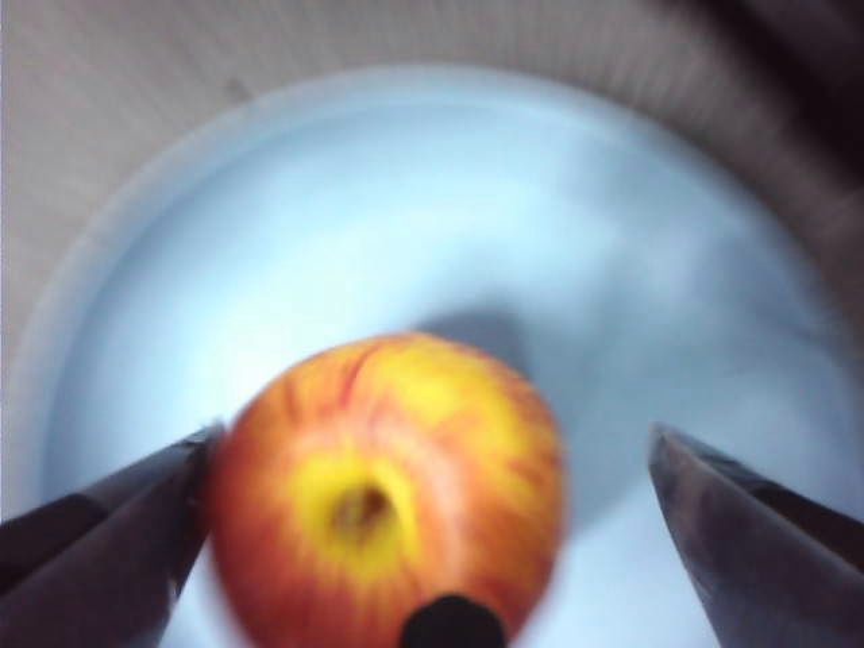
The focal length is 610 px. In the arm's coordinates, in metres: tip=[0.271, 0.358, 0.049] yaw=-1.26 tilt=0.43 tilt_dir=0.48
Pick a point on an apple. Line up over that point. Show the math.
Apple: at (385, 493)
Spot straight below the gripper: (447, 468)
Gap right in the image ≈ -0.009 m
Gap up in the image ≈ 0.001 m
Image right, in the arm's axes = (cos(yaw), sin(yaw)) = (cos(-1.26), sin(-1.26)) = (0.306, -0.952)
Image up, in the arm's axes = (-sin(yaw), cos(yaw)) = (0.952, 0.306)
Move = gap right × image right + gap up × image up = -0.009 × (0.306, -0.952) + 0.001 × (0.952, 0.306) = (-0.002, 0.009) m
New position = tip + move = (0.271, 0.358) + (-0.002, 0.009) = (0.269, 0.367) m
Distance to move = √((-0.002)² + 0.009²) = 0.009 m
Lined up before moving (within 0.02 m)? 0.009 < 0.02, so yes
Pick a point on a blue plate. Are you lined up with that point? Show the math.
Blue plate: at (542, 215)
Spot straight below the gripper: (447, 468)
Gap right in the image ≈ 0.021 m
Gap up in the image ≈ 0.058 m
Image right, in the arm's axes = (cos(yaw), sin(yaw)) = (cos(-1.26), sin(-1.26)) = (0.306, -0.952)
Image up, in the arm's axes = (-sin(yaw), cos(yaw)) = (0.952, 0.306)
Move = gap right × image right + gap up × image up = 0.021 × (0.306, -0.952) + 0.058 × (0.952, 0.306) = (0.062, -0.002) m
New position = tip + move = (0.271, 0.358) + (0.062, -0.002) = (0.333, 0.356) m
Distance to move = √(0.062² + (-0.002)²) = 0.062 m
Lined up (within 0.02 m)? 0.062 ≥ 0.02, so no
